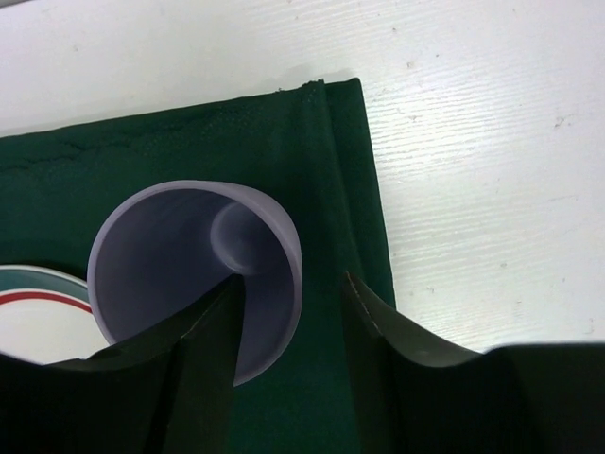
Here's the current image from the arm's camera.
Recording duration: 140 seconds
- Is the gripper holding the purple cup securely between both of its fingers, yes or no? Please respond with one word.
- No
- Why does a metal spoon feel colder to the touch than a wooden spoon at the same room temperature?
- Metal conducts heat away from the hand more quickly than wood does.
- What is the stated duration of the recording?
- 140 seconds
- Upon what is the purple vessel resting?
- On a green cloth
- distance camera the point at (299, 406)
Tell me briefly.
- The z-distance from the camera to the point at (299, 406) is 25.2 cm.
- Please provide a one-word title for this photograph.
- Tableware
